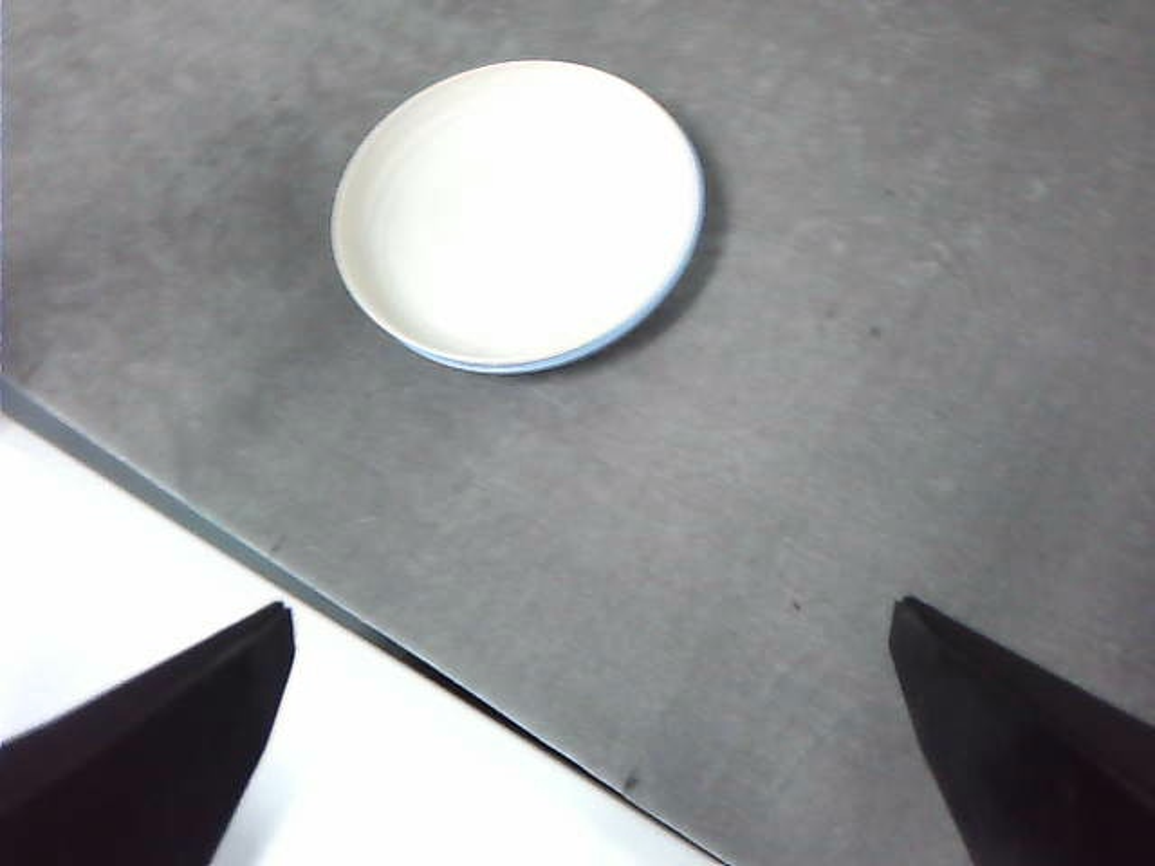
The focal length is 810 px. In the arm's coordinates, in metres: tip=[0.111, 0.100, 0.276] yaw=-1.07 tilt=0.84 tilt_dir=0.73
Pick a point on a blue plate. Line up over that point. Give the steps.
Blue plate: at (670, 273)
Going straight down, the gripper lands at: (736, 754)
Error right in the picture ~ -0.015 m
Error up in the picture ~ 0.229 m
Picture right, in the arm's axes = (cos(yaw), sin(yaw)) = (cos(-1.07), sin(-1.07)) = (0.480, -0.877)
Picture up, in the arm's axes = (-sin(yaw), cos(yaw)) = (0.877, 0.480)
Move = error right * picture right + error up * picture up = -0.015 * (0.480, -0.877) + 0.229 * (0.877, 0.480) = (0.194, 0.123) m
New position = tip + move = (0.111, 0.100) + (0.194, 0.123) = (0.305, 0.223) m
Length of the move = sqrt(0.194**2 + 0.123**2) = 0.230 m
Lined up to begin with (within 0.02 m)? 0.230 >= 0.02, so no
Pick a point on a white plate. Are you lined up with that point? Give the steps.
White plate: at (515, 206)
Going straight down, the gripper lands at: (736, 754)
Error right in the picture ~ -0.106 m
Error up in the picture ~ 0.298 m
Picture right, in the arm's axes = (cos(yaw), sin(yaw)) = (cos(-1.07), sin(-1.07)) = (0.480, -0.877)
Picture up, in the arm's axes = (-sin(yaw), cos(yaw)) = (0.877, 0.480)
Move = error right * picture right + error up * picture up = -0.106 * (0.480, -0.877) + 0.298 * (0.877, 0.480) = (0.210, 0.236) m
New position = tip + move = (0.111, 0.100) + (0.210, 0.236) = (0.321, 0.336) m
Length of the move = sqrt(0.210**2 + 0.236**2) = 0.316 m
Lined up (within 0.02 m)? 0.316 >= 0.02, so no
